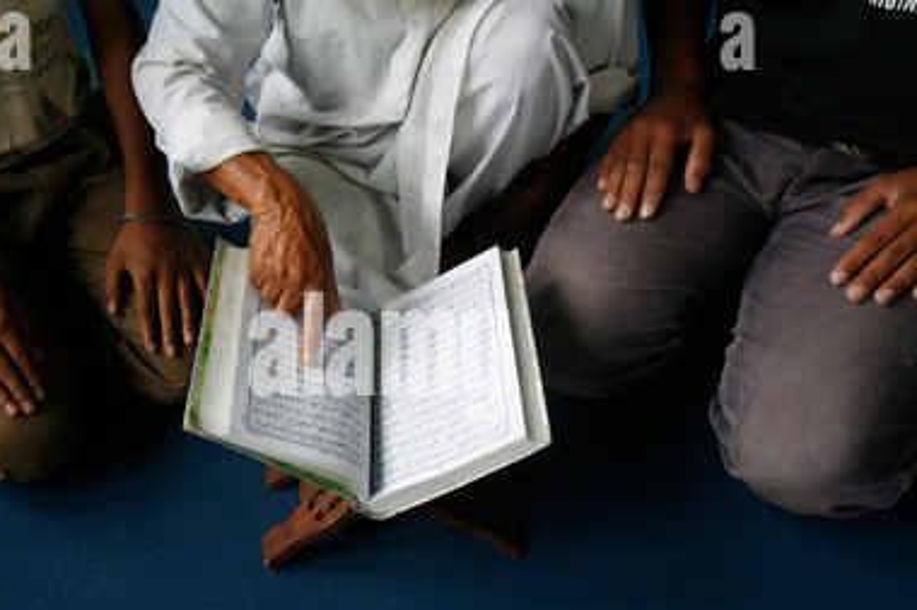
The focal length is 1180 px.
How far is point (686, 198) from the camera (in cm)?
126.0
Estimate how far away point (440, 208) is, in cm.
120.9
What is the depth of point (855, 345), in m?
1.156
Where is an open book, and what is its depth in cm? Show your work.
Pixel: (377, 382)
Endpoints: (194, 382), (541, 386)
Size in the image = sqrt((541 - 194)^2 + (386 - 382)^2) = 347 px
Physical size: about 31.0 cm
Distance = focal length * physical size / size in the image = 1180 * 31.0 / 347 = 105.4 cm
